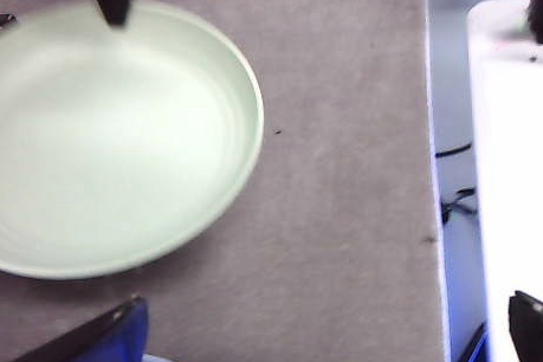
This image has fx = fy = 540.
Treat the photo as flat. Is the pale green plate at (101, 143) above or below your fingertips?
above
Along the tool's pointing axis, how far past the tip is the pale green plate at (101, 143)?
~241 millimeters
